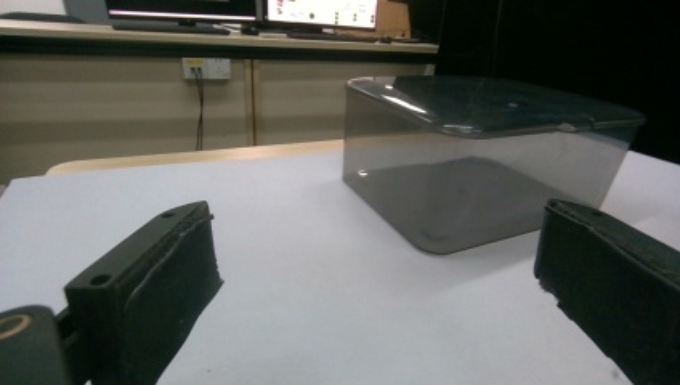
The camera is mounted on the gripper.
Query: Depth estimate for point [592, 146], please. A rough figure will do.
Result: Maybe 28 cm.
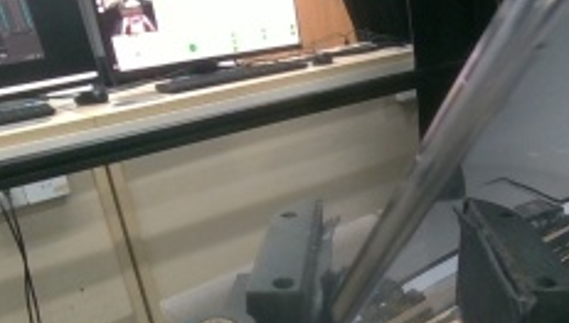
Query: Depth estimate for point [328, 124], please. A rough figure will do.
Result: Maybe 157 cm.
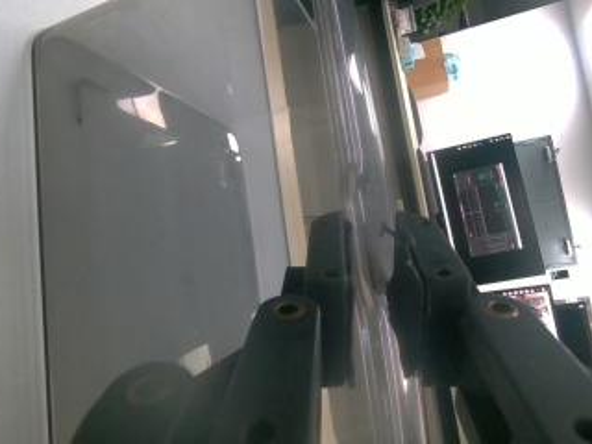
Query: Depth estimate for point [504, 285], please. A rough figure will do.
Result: Maybe 155 cm.
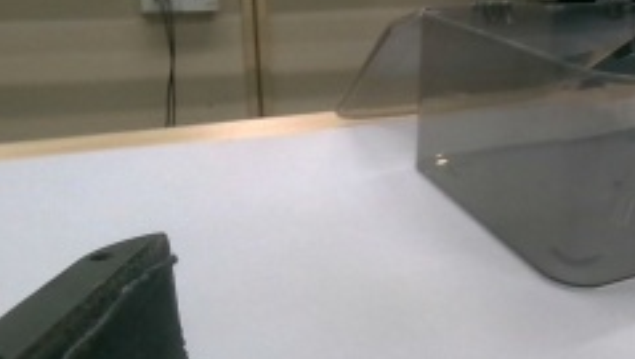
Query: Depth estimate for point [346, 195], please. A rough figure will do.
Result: Maybe 34 cm.
